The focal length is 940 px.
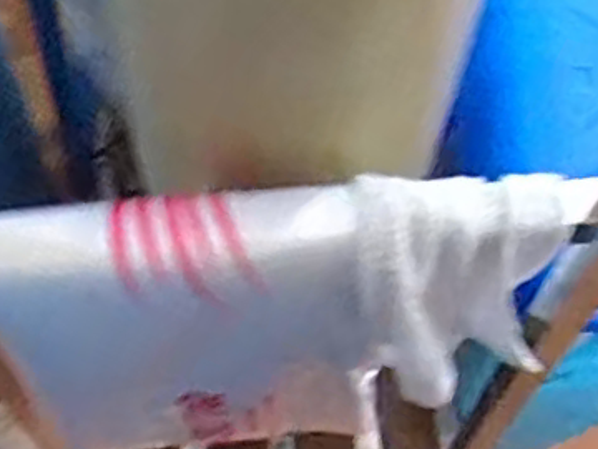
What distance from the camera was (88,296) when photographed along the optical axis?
554 mm

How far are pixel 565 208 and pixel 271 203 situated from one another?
7.01 inches

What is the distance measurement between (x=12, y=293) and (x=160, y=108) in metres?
0.198

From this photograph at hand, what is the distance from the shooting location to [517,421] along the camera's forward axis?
1.166 metres

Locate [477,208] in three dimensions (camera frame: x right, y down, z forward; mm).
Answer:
(106, -9, 563)

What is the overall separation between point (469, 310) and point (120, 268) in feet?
0.821

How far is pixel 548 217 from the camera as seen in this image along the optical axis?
56.8 centimetres

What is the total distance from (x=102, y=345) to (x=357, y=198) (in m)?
0.191

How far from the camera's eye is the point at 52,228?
1.808 feet

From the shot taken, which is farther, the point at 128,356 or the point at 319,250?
the point at 128,356

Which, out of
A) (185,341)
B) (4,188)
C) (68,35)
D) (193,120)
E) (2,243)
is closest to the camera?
(2,243)

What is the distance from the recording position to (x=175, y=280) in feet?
1.797

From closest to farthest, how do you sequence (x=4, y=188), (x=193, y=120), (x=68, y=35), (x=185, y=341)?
(x=185, y=341)
(x=193, y=120)
(x=4, y=188)
(x=68, y=35)

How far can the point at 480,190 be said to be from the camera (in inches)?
22.57

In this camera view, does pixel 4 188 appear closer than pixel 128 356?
No

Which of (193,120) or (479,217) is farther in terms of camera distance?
(193,120)

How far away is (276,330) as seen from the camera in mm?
590

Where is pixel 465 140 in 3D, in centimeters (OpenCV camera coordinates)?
(16.8, -8.4, 95.4)

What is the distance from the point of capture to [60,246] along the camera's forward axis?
0.546 meters

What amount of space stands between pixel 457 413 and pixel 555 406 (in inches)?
4.59

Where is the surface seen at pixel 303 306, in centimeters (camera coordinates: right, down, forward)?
(0.2, 5.0, 57.2)

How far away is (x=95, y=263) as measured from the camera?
1.799ft

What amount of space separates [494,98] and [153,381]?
1.606 ft
